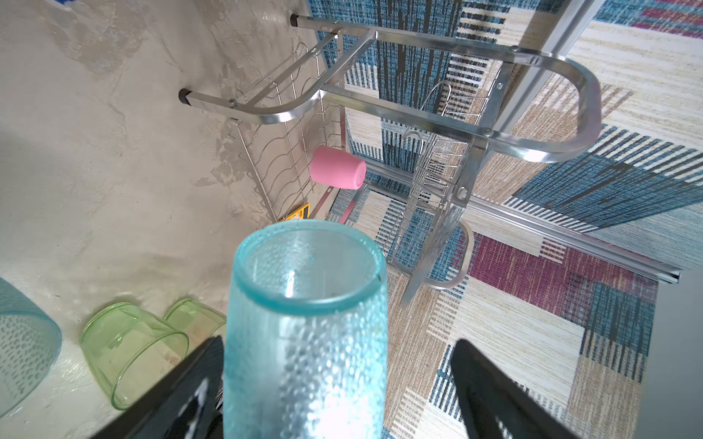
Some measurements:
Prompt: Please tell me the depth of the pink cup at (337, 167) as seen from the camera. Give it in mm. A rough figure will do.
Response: 500 mm

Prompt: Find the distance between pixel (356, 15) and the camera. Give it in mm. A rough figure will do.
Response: 443 mm

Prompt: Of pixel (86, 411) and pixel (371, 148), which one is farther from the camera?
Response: pixel (371, 148)

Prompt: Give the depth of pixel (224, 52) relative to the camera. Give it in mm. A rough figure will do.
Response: 322 mm

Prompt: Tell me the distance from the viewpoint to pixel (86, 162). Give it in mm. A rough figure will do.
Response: 236 mm

